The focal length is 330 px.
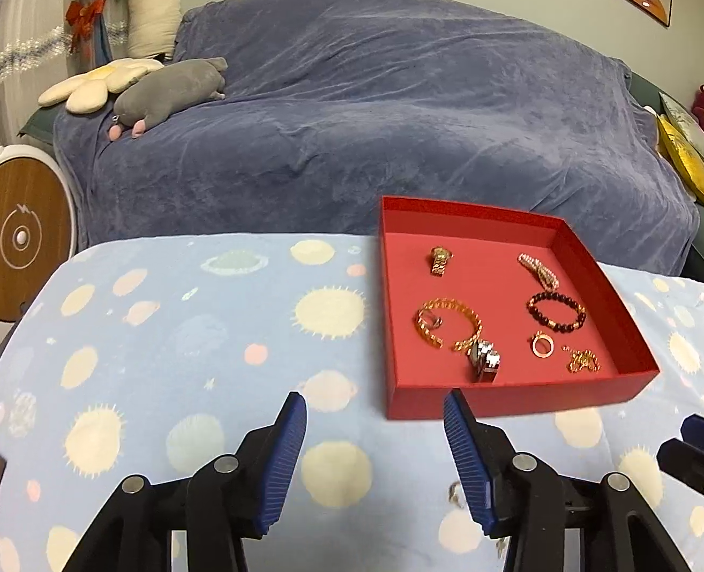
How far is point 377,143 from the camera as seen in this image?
0.742 metres

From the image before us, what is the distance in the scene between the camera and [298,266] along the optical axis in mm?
341

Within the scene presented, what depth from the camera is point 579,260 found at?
0.323 m

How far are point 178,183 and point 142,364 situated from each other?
2.302ft

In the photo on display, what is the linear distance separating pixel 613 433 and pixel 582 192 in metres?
0.786

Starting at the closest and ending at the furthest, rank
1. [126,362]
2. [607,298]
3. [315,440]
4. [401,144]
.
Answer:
[315,440] < [126,362] < [607,298] < [401,144]

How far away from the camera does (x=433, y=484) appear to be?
182 millimetres

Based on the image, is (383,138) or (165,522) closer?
(165,522)

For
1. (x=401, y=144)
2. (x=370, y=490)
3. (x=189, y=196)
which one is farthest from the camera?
(x=189, y=196)

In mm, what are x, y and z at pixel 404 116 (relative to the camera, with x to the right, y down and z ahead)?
(133, -465, 814)

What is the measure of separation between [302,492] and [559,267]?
380mm

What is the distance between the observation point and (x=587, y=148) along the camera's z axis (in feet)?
2.747

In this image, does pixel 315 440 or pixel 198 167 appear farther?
pixel 198 167

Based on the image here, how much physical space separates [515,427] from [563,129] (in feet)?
3.772

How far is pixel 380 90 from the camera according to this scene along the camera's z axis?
963 millimetres

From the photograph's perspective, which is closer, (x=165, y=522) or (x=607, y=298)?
(x=165, y=522)

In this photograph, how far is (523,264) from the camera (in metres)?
0.359

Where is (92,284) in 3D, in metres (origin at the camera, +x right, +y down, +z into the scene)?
(-0.320, -0.011, 0.316)

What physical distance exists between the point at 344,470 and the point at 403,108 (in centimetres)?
95.0

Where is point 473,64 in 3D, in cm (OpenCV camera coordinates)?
(40.9, -81.0, 93.8)

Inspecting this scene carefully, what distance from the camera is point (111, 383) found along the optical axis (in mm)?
224

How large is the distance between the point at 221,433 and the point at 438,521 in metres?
0.158

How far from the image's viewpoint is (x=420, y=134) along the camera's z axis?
2.457ft
